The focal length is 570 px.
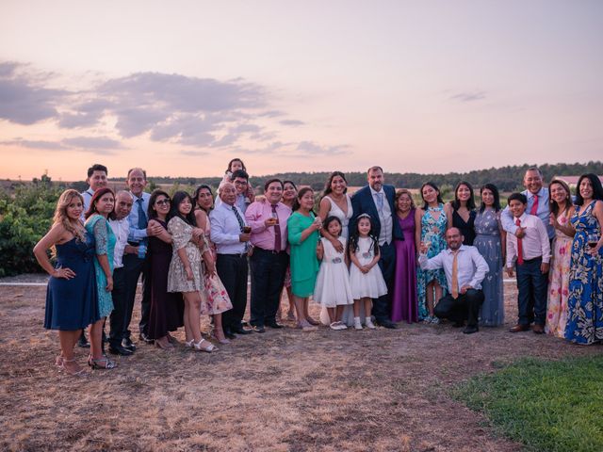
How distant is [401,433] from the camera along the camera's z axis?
410 centimetres

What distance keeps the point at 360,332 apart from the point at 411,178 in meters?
45.8

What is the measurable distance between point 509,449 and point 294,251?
3923mm

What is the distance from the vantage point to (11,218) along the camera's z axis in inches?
522

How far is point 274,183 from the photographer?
24.0ft

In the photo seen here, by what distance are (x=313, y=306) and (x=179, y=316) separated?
9.35 ft

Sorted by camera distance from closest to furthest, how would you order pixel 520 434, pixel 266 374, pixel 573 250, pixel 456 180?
1. pixel 520 434
2. pixel 266 374
3. pixel 573 250
4. pixel 456 180

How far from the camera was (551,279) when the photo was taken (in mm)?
6957

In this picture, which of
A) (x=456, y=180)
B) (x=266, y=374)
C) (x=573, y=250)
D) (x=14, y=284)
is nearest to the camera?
(x=266, y=374)

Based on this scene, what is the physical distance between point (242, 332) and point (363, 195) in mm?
2384

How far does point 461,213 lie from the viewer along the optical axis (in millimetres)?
7707

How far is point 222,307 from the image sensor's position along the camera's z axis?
21.3ft

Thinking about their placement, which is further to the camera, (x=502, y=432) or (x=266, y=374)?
(x=266, y=374)

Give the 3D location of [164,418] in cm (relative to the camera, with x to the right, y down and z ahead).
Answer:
(-105, 148, 438)

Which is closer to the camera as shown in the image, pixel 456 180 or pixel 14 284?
pixel 14 284

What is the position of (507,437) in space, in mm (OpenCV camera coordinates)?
(1457, 1497, 4035)

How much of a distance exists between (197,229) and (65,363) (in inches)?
73.4

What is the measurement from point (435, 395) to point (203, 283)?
9.52 feet

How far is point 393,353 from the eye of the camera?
6.16 m

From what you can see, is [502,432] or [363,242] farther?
[363,242]

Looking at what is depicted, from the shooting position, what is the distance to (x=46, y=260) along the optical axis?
17.0 ft

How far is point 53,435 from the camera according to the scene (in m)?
4.11

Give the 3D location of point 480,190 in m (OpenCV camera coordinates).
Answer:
(2.39, -0.47, 7.59)
